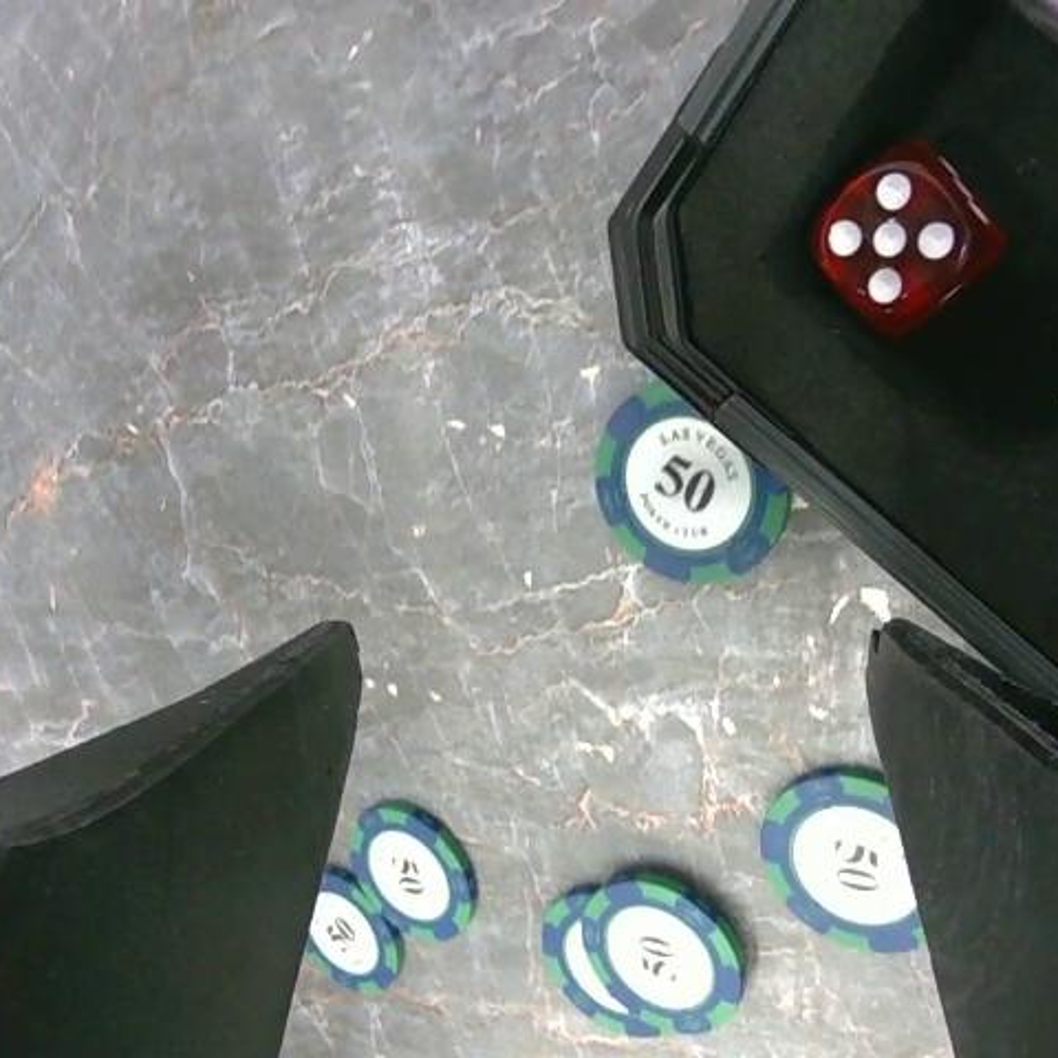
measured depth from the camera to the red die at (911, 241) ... 11.2 centimeters
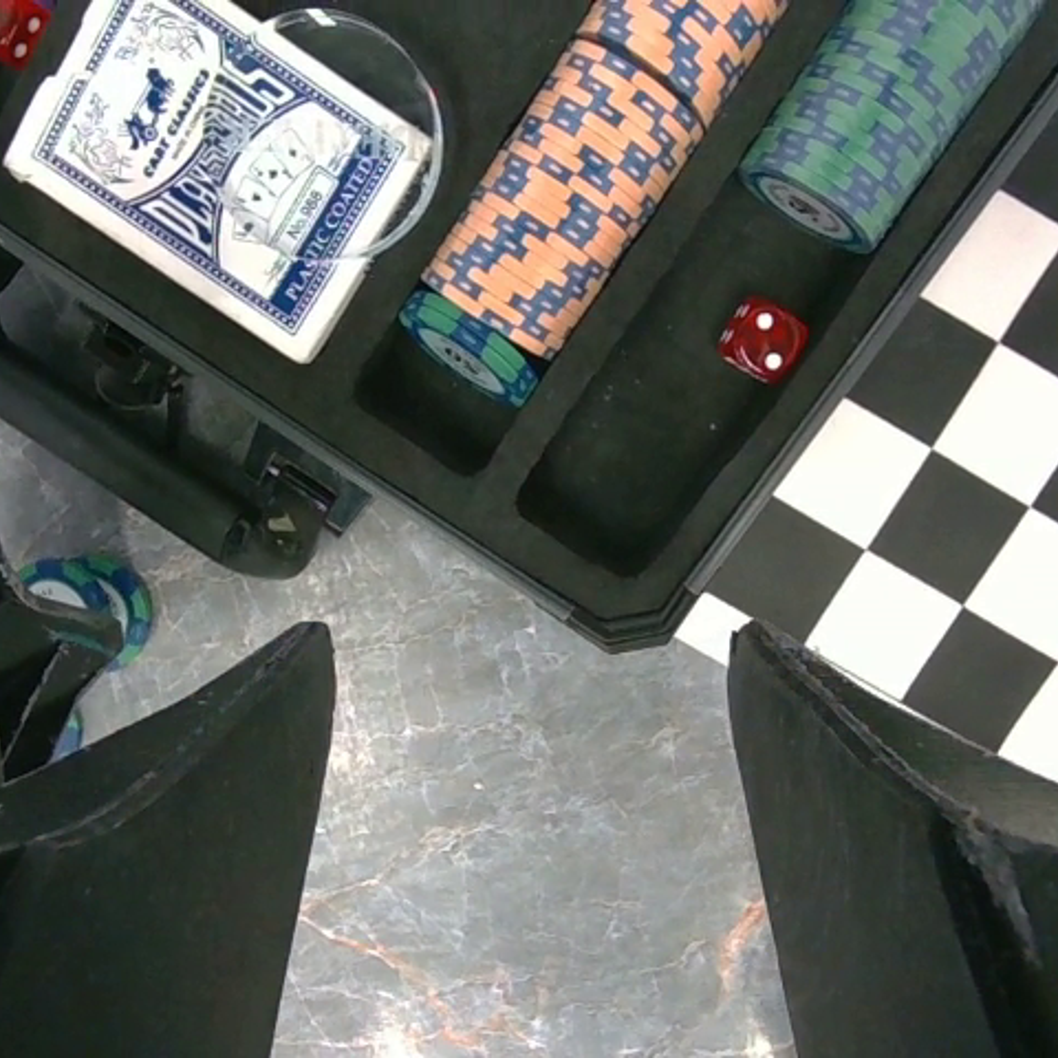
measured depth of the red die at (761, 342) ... 25.0 centimeters
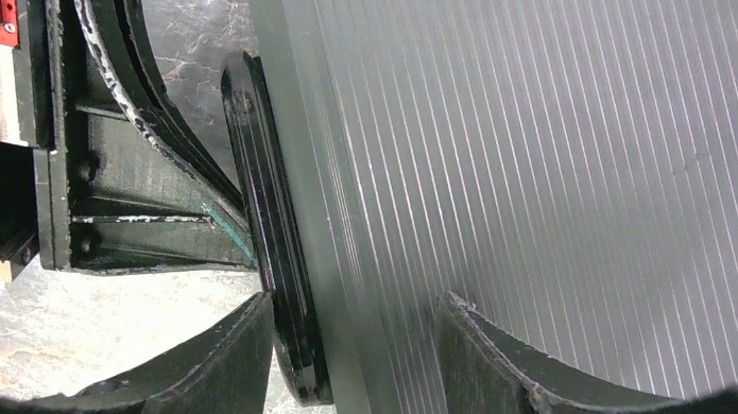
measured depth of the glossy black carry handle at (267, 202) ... 15.6 centimeters
